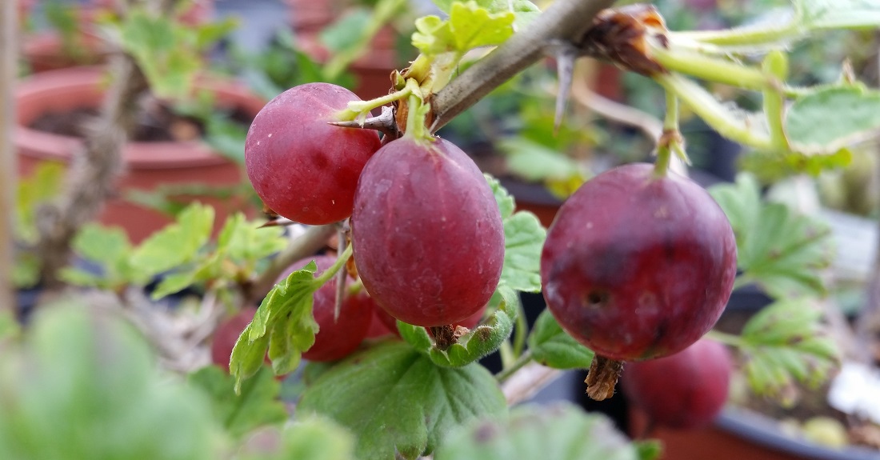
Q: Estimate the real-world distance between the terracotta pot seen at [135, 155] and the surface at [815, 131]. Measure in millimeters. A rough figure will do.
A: Around 549 mm, point to point.
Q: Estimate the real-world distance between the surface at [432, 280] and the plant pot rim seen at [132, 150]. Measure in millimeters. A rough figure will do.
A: Around 522 mm, point to point.
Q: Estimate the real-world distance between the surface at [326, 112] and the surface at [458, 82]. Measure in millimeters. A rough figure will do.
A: Around 33 mm, point to point.
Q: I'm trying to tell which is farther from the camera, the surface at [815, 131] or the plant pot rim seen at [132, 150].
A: Probably the plant pot rim seen at [132, 150].
